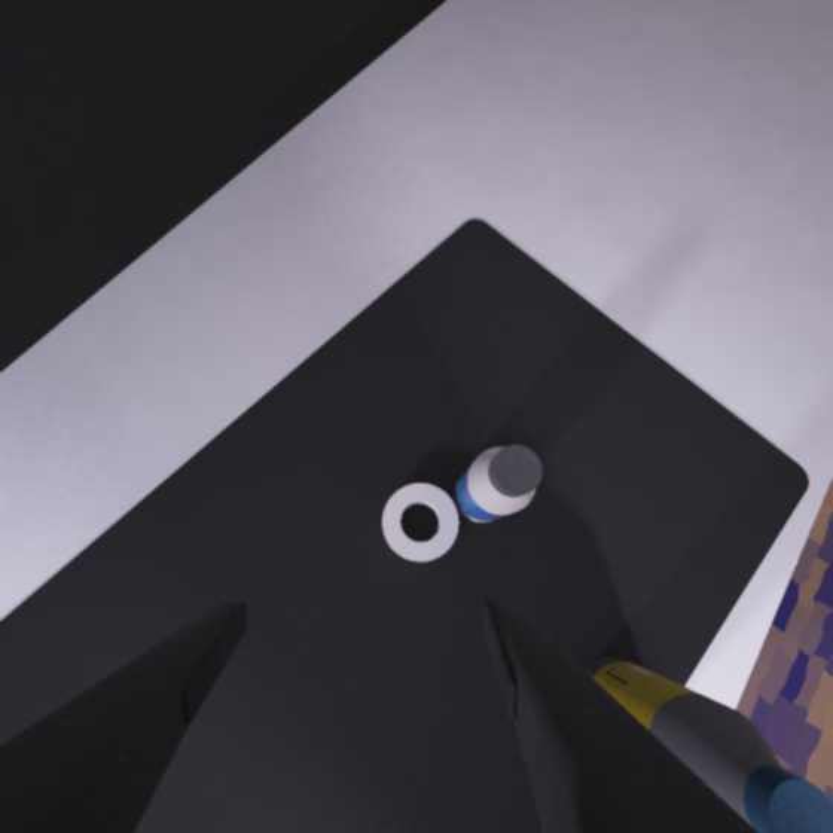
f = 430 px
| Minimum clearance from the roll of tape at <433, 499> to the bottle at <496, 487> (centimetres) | 0.5 |
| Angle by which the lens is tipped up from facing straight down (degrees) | 18 |
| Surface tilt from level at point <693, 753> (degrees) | 62 |
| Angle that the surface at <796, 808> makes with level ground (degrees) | 0 |
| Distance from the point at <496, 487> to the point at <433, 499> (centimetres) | 9.2 |
